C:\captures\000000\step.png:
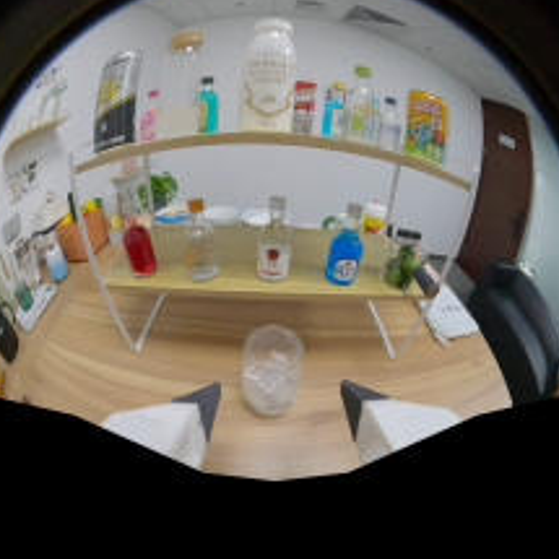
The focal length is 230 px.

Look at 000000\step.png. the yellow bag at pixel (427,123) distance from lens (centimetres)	16
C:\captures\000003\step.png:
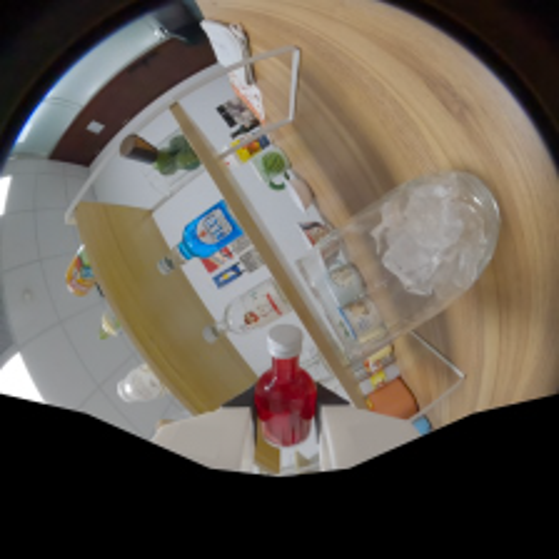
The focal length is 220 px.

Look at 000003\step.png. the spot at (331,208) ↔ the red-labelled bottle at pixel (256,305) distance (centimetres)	37
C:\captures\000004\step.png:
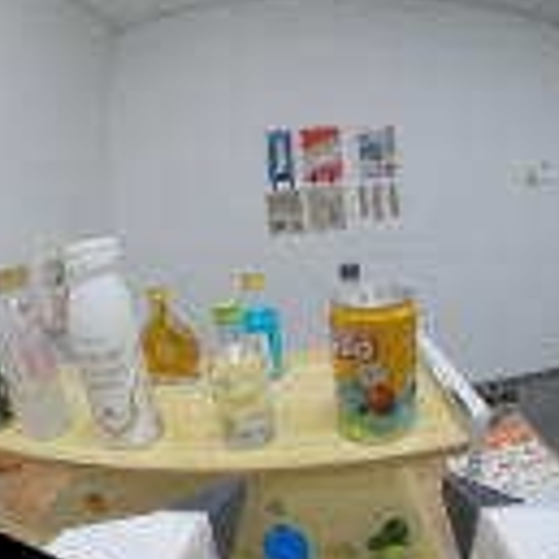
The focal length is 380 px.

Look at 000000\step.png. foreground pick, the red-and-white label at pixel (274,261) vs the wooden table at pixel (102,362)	red-and-white label
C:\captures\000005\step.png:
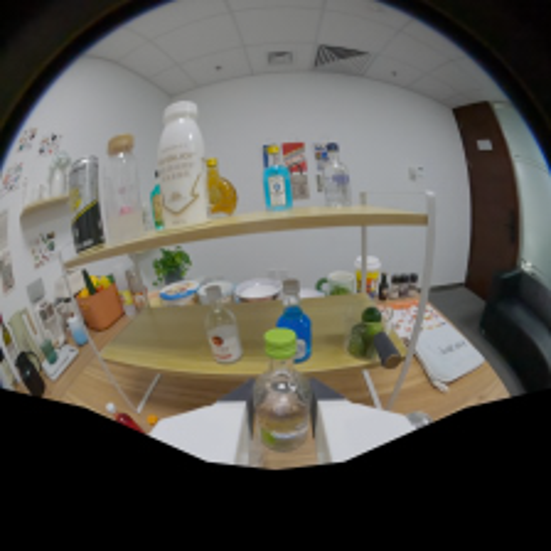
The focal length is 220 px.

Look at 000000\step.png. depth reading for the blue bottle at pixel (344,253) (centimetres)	25
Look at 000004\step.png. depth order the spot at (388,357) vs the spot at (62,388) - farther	spot at (62,388)
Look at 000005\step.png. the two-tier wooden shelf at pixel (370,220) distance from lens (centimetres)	17
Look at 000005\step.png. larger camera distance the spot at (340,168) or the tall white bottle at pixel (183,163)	spot at (340,168)
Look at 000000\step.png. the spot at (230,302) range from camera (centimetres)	47
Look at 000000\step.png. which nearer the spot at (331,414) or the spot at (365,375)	spot at (331,414)
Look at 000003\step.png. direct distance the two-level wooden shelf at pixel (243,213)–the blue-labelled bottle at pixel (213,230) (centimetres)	4
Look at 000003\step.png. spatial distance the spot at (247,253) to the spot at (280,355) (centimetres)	193
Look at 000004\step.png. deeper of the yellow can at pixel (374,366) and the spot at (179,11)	spot at (179,11)
